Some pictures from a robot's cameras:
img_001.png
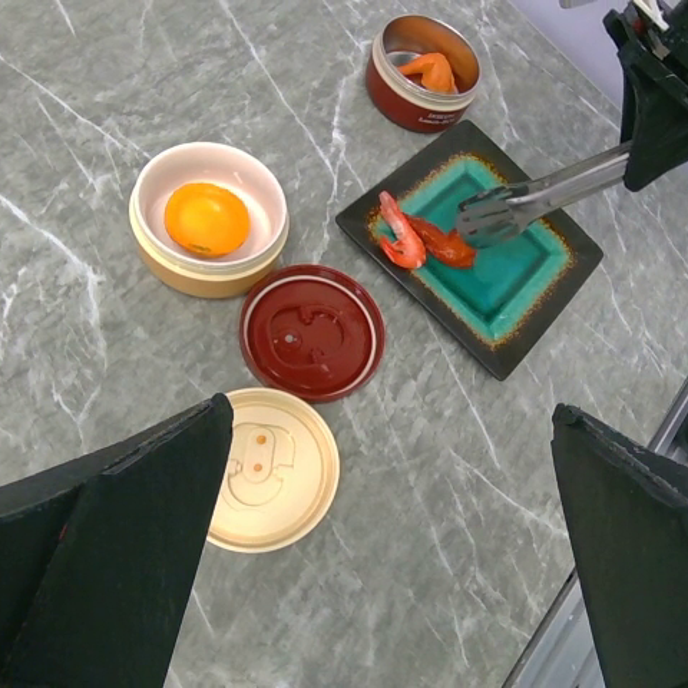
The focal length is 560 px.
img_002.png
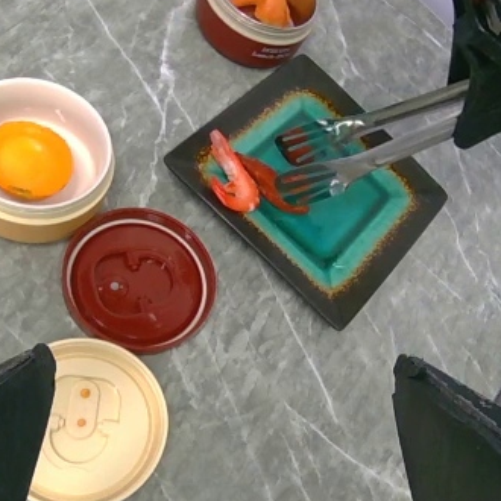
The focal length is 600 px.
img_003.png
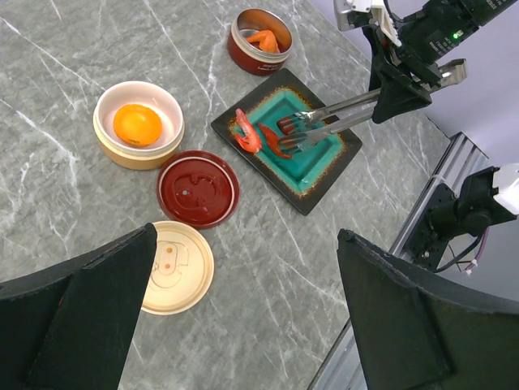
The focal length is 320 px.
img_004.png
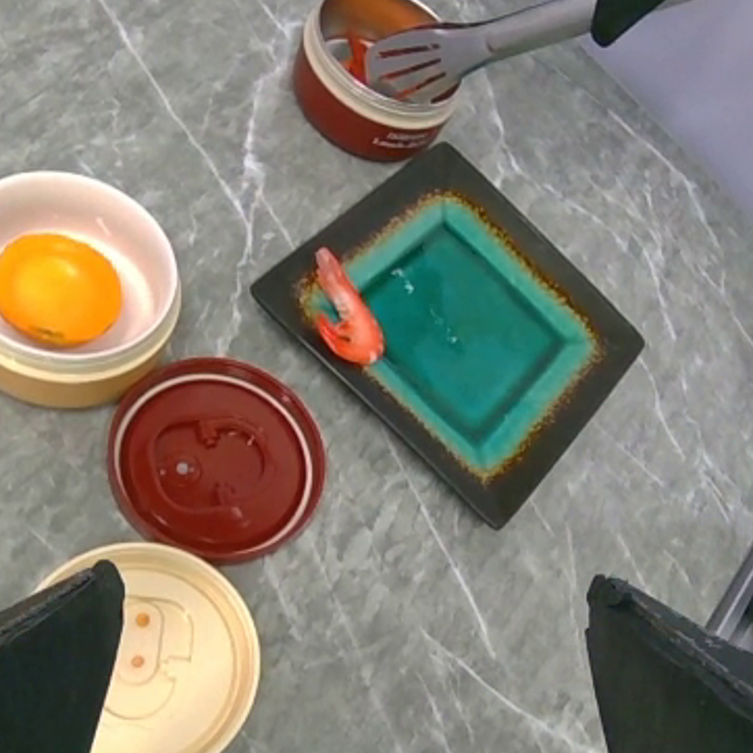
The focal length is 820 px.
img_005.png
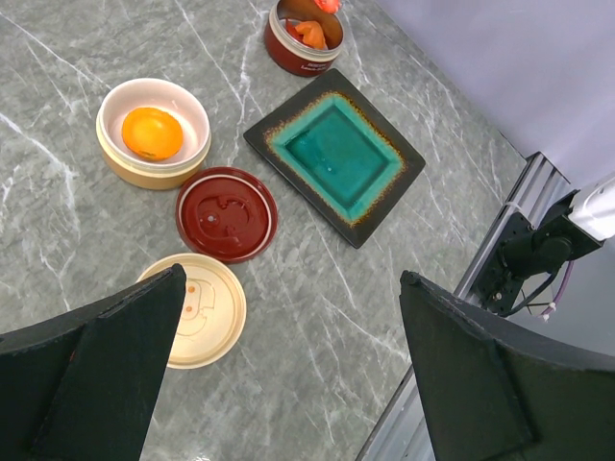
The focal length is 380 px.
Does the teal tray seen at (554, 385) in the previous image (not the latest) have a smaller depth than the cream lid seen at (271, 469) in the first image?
No.

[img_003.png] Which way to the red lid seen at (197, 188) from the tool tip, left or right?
Left.

